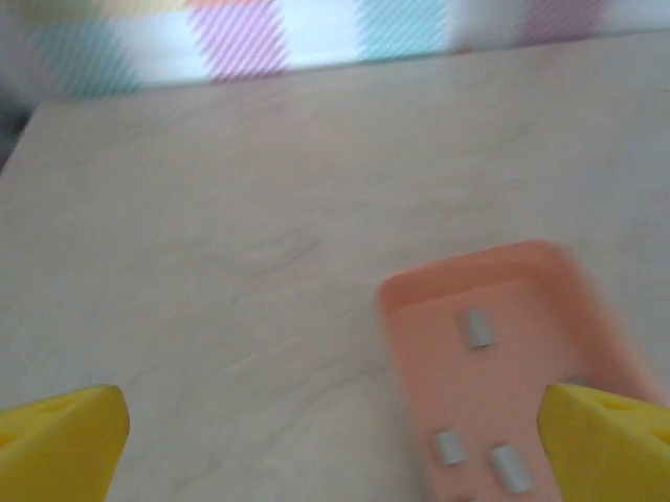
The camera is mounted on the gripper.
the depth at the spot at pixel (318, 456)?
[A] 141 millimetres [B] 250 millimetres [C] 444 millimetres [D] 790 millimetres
[B]
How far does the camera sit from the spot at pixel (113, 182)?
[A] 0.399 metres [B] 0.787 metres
[A]
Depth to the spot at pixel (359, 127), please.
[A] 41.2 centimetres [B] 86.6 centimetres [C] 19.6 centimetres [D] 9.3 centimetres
[A]
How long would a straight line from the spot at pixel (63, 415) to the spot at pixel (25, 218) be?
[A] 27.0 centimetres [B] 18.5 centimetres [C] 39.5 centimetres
[C]
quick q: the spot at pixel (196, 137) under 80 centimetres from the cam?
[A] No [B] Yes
[B]
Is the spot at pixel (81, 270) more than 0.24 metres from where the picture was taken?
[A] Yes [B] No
[A]
